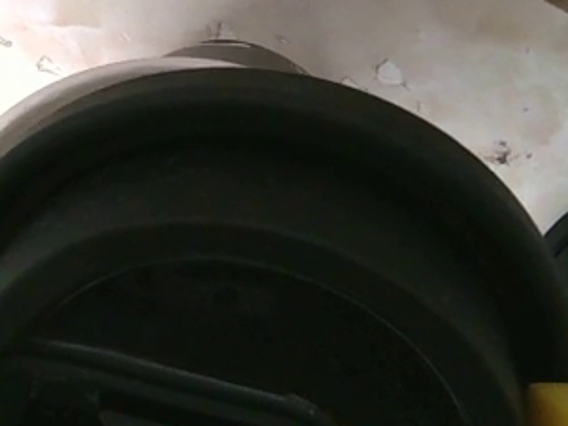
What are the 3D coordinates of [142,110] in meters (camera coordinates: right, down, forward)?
(-0.018, -0.013, 0.094)

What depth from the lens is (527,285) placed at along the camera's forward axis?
0.336 ft

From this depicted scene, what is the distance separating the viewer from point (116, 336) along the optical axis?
9.1 cm

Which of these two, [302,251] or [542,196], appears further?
[542,196]

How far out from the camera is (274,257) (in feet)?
0.274

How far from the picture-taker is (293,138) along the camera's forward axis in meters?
0.096

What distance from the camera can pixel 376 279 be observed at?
0.084m

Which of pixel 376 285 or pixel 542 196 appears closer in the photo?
pixel 376 285

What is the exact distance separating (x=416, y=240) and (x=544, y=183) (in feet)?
0.480

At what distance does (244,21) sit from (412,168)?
0.126 meters

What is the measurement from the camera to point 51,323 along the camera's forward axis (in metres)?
0.090

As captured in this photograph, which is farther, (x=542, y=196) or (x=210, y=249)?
(x=542, y=196)

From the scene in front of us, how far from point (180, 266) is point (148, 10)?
0.461 feet

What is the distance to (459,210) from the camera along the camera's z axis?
0.326 ft

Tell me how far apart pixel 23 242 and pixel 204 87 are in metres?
0.030

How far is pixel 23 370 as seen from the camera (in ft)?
0.299

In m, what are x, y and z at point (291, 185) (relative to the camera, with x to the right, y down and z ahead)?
(0.001, -0.003, 0.090)

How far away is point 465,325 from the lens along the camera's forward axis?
3.47 inches

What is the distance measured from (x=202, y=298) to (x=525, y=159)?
158 mm

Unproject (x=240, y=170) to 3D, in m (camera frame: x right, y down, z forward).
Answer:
(-0.005, -0.005, 0.091)

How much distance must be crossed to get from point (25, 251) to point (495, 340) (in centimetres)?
5.8
